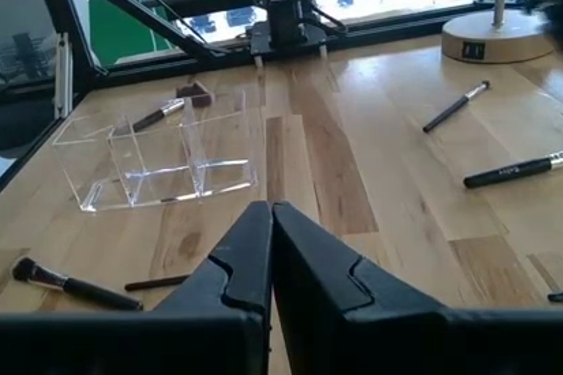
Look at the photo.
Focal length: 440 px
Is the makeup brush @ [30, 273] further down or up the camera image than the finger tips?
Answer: down
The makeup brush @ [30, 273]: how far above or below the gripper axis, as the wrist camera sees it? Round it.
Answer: down by 0.18 meters
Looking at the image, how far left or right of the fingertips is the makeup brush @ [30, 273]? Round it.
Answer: left by 0.18 meters
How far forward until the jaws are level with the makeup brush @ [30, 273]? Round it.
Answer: about 0.21 meters
